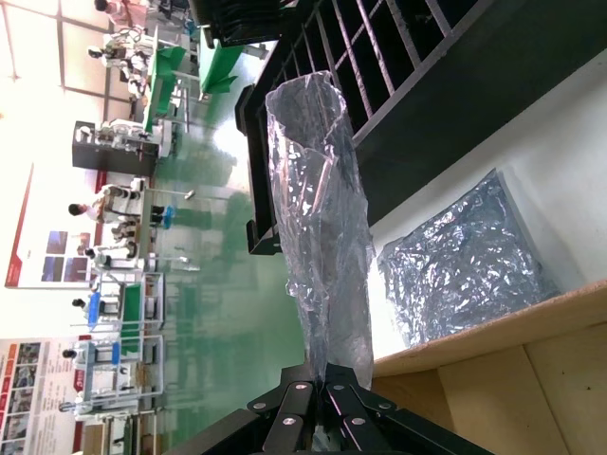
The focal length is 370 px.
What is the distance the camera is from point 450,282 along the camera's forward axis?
444mm

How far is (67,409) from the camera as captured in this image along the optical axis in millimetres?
5999

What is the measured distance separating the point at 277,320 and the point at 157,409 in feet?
14.619

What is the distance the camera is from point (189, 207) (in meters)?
5.693

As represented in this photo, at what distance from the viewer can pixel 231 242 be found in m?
3.876

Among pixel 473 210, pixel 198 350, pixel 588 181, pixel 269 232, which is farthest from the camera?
pixel 198 350

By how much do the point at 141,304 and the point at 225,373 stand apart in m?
3.362

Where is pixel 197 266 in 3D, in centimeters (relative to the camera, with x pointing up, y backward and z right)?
(-55.0, -498.3, -138.1)

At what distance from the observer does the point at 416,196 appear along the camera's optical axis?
0.523 m

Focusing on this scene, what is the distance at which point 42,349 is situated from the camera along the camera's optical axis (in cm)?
640.3

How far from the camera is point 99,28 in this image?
642.8 centimetres

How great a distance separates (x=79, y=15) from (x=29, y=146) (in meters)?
2.644

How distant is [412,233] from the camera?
50.3 cm

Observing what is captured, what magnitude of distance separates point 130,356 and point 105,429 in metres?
1.087

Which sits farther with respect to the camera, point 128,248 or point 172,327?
point 172,327

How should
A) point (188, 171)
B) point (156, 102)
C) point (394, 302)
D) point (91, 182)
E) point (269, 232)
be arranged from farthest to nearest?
point (91, 182), point (188, 171), point (156, 102), point (269, 232), point (394, 302)

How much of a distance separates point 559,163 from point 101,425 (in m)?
7.133

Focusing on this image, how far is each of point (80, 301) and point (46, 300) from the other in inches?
29.88

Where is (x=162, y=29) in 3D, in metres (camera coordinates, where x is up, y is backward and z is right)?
(2.995, -5.633, -2.113)

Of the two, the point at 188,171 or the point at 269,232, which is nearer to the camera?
the point at 269,232

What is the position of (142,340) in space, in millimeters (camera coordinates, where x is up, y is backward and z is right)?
(-1934, -6219, -2659)

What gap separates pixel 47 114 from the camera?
719.3 cm

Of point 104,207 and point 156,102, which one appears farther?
point 156,102
